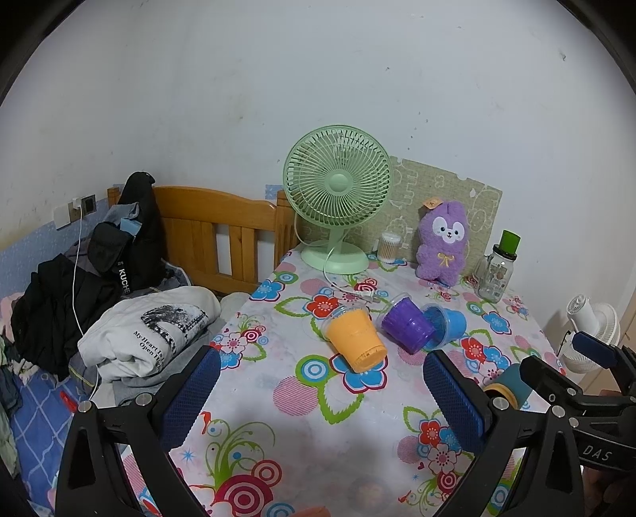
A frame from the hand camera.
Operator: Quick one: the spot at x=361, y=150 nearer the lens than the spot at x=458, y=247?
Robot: Yep.
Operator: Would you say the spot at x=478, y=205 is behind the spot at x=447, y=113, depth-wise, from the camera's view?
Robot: Yep.
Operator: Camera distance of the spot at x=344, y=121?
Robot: The depth is 0.554 metres.
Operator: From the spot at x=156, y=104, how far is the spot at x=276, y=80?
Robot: Close to 0.523 metres.
